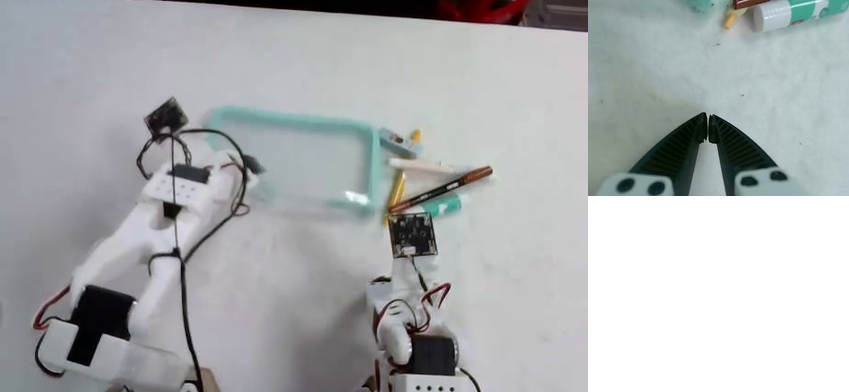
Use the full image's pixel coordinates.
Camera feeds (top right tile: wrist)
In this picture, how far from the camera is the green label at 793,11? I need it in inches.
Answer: Roughly 6.5 inches.
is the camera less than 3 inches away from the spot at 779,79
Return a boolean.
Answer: False
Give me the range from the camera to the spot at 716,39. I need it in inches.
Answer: Roughly 7.0 inches.
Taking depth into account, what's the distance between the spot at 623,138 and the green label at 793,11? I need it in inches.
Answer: Roughly 7.4 inches.
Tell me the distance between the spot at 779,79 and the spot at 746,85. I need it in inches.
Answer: Roughly 1.3 inches.
